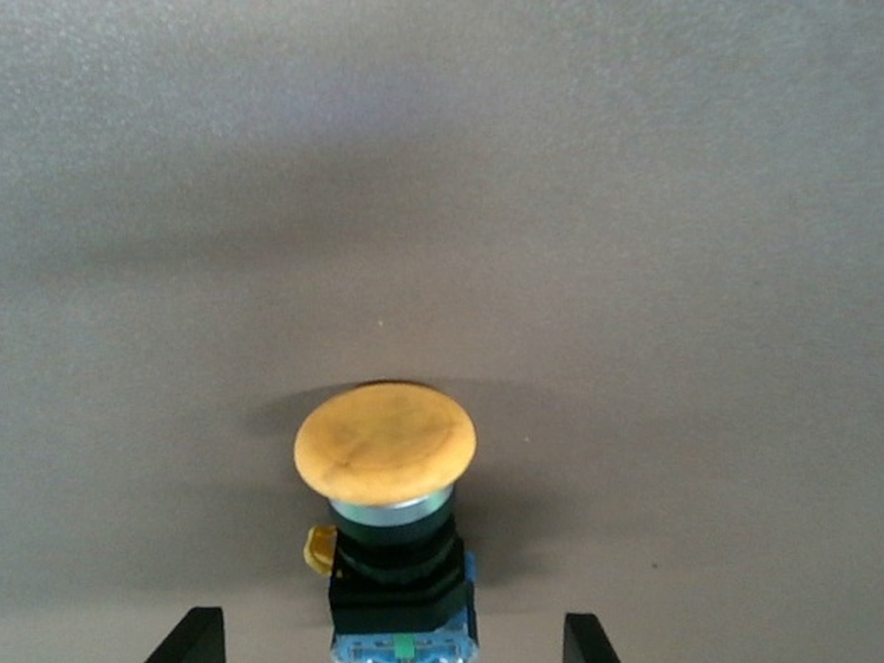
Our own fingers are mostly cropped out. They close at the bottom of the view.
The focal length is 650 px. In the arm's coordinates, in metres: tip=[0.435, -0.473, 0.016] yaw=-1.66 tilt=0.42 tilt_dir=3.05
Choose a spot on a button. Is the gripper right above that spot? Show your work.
Button: at (390, 519)
Spot straight below the gripper: (393, 656)
Gap right in the picture ≈ 0.003 m
Gap up in the picture ≈ 0.049 m
Picture right, in the arm's axes = (cos(yaw), sin(yaw)) = (cos(-1.66), sin(-1.66)) = (-0.089, -0.996)
Picture up, in the arm's axes = (-sin(yaw), cos(yaw)) = (0.996, -0.089)
Move = gap right × picture right + gap up × picture up = 0.003 × (-0.089, -0.996) + 0.049 × (0.996, -0.089) = (0.049, -0.007) m
Goal = tip + move = (0.435, -0.473) + (0.049, -0.007) = (0.484, -0.480) m
Length of the move = √(0.049² + (-0.007)²) = 0.049 m
Lined up (within 0.02 m)? 0.049 ≥ 0.02, so no
